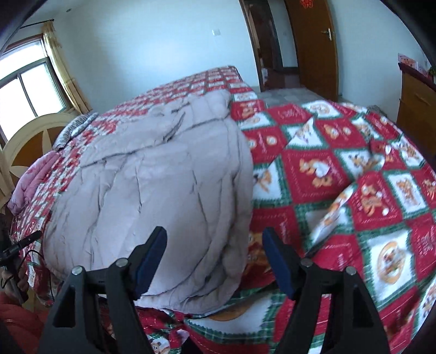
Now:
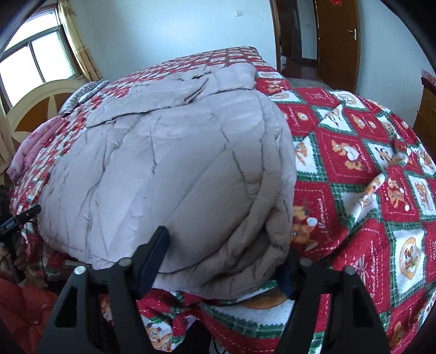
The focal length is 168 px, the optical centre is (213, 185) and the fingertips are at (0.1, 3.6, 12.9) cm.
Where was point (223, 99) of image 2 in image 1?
[197, 134]
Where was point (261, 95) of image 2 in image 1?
[231, 126]
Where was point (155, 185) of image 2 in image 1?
[141, 223]
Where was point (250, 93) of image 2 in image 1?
[222, 124]
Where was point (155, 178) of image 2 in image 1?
[141, 217]
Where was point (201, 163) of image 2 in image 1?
[176, 203]
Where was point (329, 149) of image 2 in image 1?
[296, 170]
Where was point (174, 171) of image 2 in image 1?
[155, 213]
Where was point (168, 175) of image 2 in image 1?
[151, 215]
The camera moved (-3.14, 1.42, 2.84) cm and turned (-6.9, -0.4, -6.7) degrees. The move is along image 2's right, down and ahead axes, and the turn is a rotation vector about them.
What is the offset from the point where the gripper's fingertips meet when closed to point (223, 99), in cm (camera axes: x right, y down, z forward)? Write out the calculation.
Match in image 1: (197, 134)
Lens distortion: too large to triangulate
Estimated depth ≈ 25.6 cm
Right of the camera ≈ 1.7 cm
Down from the camera ≈ -14.6 cm
Offset = (right, down, depth) - fingertips = (1.7, -14.6, 25.6) - (0.1, 3.6, 12.9) = (1.6, -18.2, 12.7) cm
Would closing now pinch that exact spot? no
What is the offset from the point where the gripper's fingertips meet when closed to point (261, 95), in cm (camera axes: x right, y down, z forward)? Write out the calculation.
Match in image 1: (231, 126)
Lens distortion: too large to triangulate
Estimated depth ≈ 22.6 cm
Right of the camera ≈ 7.5 cm
Down from the camera ≈ -14.0 cm
Offset = (right, down, depth) - fingertips = (7.5, -14.0, 22.6) - (0.1, 3.6, 12.9) = (7.4, -17.6, 9.7) cm
Would closing now pinch that exact spot? no
